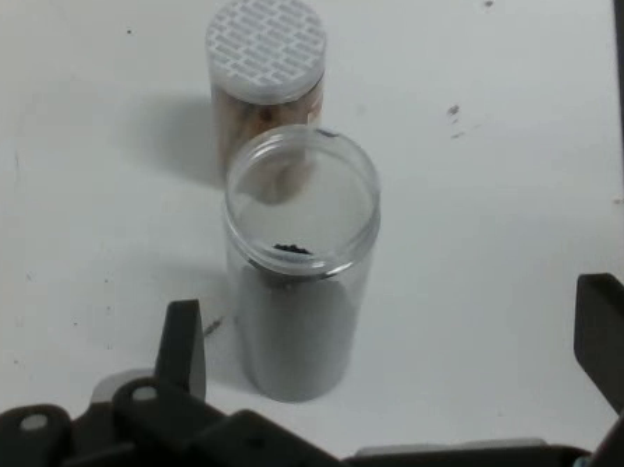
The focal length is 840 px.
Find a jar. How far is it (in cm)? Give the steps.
Pixel: (300, 239)
Endpoints: (228, 266), (369, 260)
Span in pixels = sqrt((369 - 228)^2 + (266 - 260)^2) = 141 px
True span ≈ 5.9 cm
Depth = focal length * true span / span in pixels = 840 * 5.9 / 141 = 35.1 cm
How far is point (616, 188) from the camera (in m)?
0.527
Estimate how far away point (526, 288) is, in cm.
49.6
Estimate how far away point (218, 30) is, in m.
0.446
